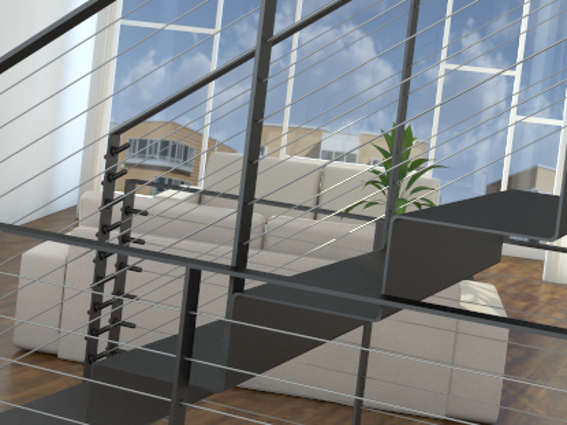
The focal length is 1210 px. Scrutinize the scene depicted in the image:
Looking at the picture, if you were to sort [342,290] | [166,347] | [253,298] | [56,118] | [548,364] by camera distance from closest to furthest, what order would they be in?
[342,290], [253,298], [166,347], [548,364], [56,118]

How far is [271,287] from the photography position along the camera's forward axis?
2.07 meters

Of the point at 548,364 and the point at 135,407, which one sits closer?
the point at 135,407

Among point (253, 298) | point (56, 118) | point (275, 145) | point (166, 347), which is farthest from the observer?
point (275, 145)

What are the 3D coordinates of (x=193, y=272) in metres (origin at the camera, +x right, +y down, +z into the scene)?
(-0.15, 0.10, 1.96)

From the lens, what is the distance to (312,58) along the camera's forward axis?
834 cm

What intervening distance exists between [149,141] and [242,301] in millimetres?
6563

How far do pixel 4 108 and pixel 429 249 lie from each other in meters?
4.63

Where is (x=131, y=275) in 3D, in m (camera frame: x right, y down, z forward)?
(-0.50, 0.21, 3.99)

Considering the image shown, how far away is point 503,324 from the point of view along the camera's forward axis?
5.81ft

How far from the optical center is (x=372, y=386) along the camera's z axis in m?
3.94

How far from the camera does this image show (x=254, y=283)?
395 cm

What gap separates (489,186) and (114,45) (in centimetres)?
273

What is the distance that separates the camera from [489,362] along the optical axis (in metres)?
3.90

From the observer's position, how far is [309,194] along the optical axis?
661 cm

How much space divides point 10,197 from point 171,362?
473 centimetres

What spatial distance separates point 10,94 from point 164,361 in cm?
455

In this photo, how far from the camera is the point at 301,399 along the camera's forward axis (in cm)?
395

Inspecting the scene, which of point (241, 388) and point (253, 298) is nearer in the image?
point (253, 298)

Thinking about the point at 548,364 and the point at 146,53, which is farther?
the point at 146,53

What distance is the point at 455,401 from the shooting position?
3928 mm

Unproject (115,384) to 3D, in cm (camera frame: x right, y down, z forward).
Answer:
(-30, 31, 218)

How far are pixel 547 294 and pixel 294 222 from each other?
3.18 m
